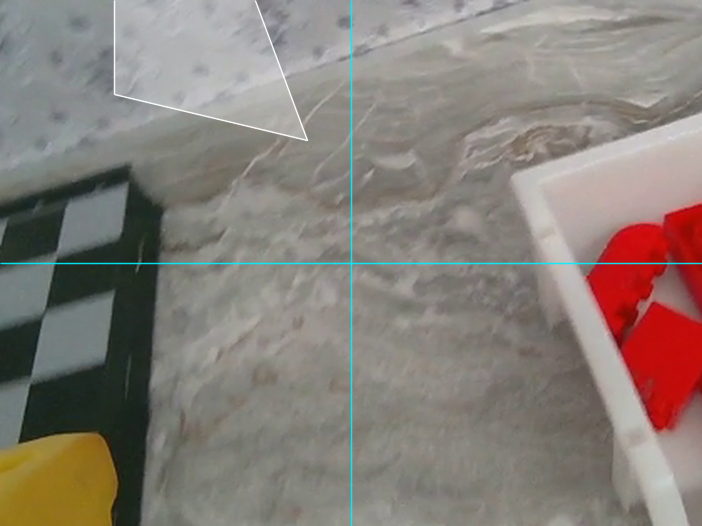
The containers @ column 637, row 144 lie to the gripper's right.
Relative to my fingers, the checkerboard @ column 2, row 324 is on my left.
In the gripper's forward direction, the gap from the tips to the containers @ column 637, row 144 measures 205 millimeters.
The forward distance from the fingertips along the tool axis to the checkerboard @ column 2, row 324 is 221 millimeters.
